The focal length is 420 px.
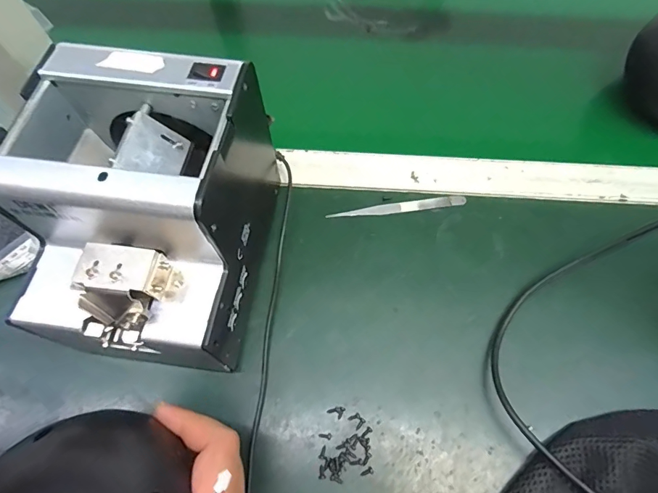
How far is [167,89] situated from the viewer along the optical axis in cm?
25.8

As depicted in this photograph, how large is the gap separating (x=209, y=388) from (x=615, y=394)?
0.306 m

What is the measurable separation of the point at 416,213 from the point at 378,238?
0.146 ft

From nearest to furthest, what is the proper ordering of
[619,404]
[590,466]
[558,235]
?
[590,466] < [619,404] < [558,235]

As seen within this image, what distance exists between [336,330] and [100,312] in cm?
16.5

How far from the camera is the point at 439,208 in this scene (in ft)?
1.251

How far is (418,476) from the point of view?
29.1 centimetres

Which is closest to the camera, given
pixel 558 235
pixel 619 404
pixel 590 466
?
pixel 590 466

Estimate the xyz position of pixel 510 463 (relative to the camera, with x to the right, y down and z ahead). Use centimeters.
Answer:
(13.0, 15.6, 29.3)

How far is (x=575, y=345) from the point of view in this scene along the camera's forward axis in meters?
0.329

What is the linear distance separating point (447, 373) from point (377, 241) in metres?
0.124

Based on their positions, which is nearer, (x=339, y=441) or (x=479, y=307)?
(x=339, y=441)

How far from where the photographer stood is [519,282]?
0.349 meters

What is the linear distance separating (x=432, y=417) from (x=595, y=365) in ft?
0.455

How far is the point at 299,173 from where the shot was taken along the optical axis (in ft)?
1.305

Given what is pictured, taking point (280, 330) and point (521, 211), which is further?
point (521, 211)

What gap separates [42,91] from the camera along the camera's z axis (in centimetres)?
26.7

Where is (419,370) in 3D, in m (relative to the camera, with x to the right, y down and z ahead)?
(0.071, 0.096, 0.322)

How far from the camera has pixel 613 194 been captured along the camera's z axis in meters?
0.379

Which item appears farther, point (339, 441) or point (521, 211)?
point (521, 211)

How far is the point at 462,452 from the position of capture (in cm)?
29.7

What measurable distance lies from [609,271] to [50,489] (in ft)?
1.362

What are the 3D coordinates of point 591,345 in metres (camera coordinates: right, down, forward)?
(0.214, 0.081, 0.329)
